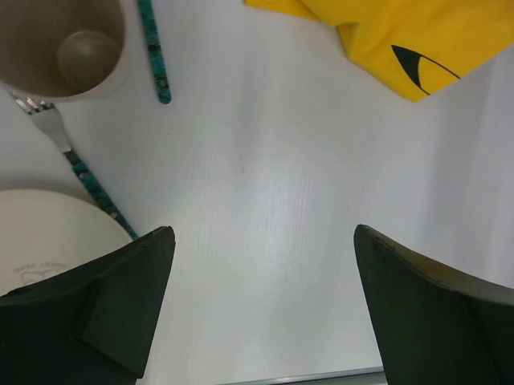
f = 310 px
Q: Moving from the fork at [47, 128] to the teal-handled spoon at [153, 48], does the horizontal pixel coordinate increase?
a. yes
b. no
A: a. yes
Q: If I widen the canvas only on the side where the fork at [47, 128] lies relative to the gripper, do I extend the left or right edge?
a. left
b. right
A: a. left
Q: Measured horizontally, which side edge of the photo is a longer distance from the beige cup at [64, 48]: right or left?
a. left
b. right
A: b. right
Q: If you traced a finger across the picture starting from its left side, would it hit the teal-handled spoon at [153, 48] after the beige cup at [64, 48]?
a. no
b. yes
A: b. yes
